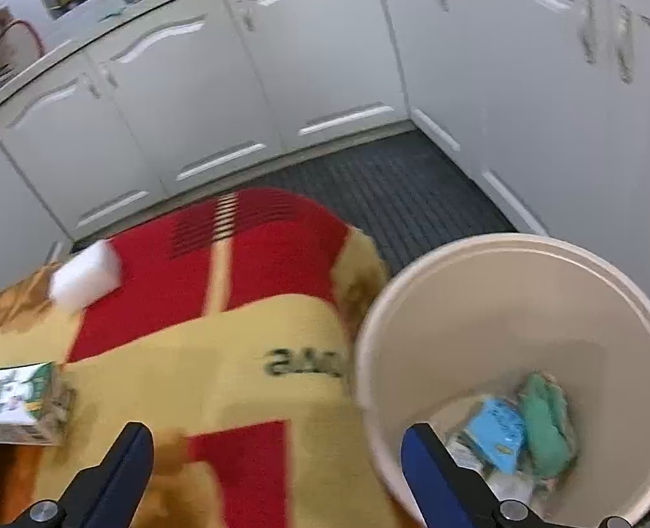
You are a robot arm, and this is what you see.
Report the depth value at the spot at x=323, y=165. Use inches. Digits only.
54.0

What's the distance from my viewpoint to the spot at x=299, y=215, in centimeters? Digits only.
32.5

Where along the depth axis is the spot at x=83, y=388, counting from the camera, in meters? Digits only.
0.230

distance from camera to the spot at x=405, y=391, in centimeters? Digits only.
36.6

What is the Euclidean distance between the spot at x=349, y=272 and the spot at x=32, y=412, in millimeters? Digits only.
314

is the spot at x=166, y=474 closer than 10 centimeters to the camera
no

